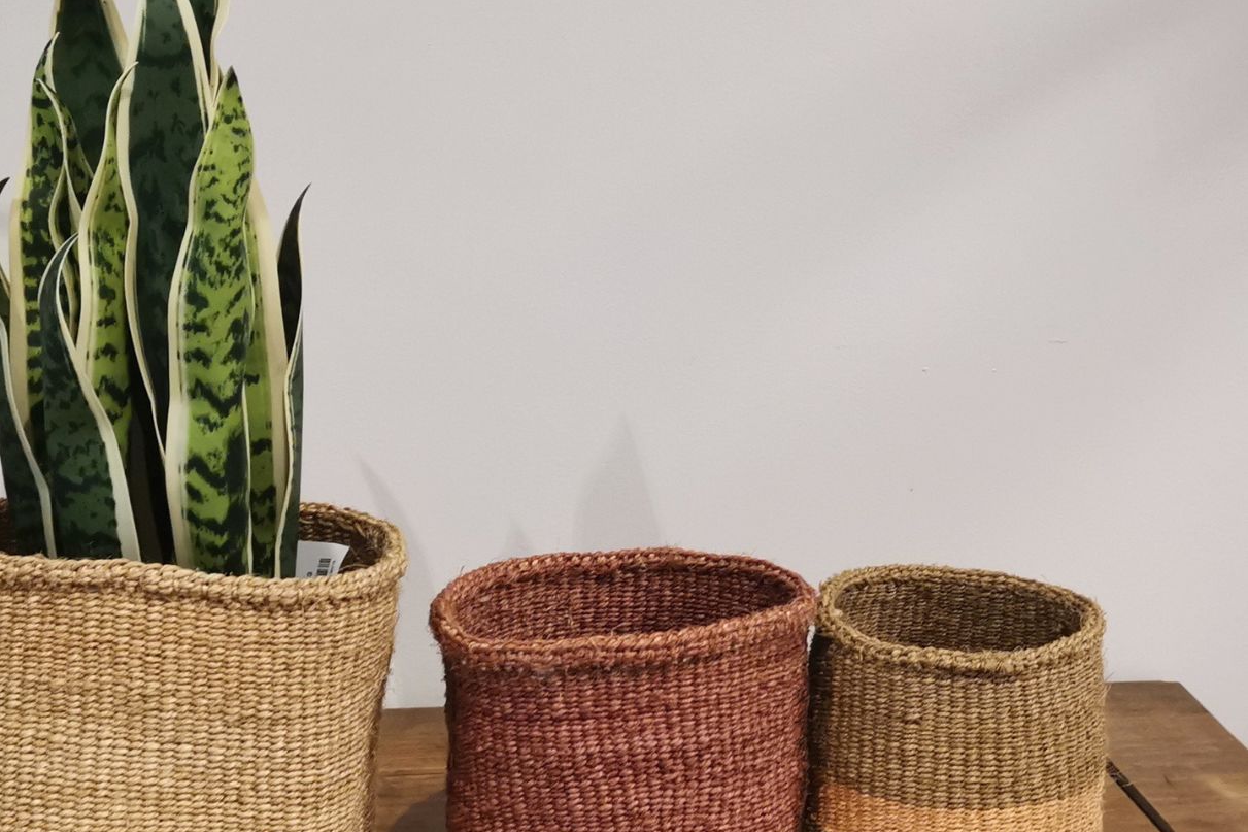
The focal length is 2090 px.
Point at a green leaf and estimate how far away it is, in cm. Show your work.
Location: (212, 355)
Edges: (203, 568), (231, 72)
Span in pixels = √((231 − 203)² + (568 − 72)²) = 497 px
True span ≈ 23.1 cm
Distance from the camera = focal length × true span ÷ span in pixels = 2090 × 23.1 ÷ 497 = 97.1 cm
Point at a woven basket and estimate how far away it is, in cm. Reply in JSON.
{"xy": [953, 758], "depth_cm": 104.7}
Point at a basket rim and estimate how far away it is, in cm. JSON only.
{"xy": [163, 571], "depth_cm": 96.1}
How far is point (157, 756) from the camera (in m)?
0.977
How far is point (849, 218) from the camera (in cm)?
135.9
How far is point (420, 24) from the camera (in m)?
1.306
